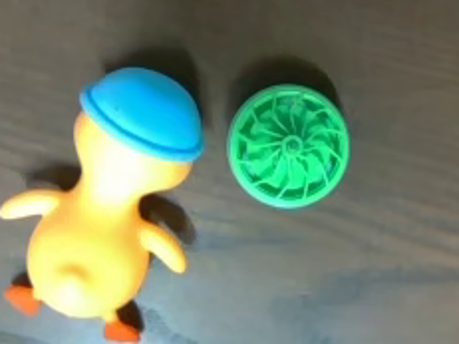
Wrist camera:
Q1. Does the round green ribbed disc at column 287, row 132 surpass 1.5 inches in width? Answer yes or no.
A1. Yes.

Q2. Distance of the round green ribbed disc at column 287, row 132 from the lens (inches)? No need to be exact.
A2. Roughly 11 inches.

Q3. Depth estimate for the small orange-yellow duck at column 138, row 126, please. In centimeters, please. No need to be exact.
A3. Roughly 25 centimeters.

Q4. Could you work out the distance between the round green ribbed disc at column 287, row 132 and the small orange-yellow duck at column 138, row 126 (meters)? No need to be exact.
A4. Roughly 0.06 meters.

